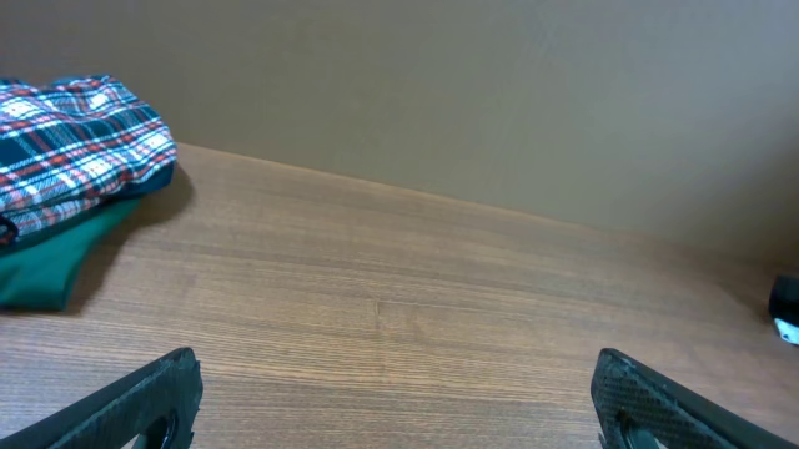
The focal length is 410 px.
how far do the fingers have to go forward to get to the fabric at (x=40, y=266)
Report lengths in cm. 16.6
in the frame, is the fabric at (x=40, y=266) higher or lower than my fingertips higher
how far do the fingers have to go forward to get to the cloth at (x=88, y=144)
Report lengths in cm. 28.0
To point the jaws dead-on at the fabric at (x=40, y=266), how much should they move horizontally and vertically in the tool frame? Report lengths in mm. 250 left, then 76 down
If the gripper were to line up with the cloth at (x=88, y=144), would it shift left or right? left
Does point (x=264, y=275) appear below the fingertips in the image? no
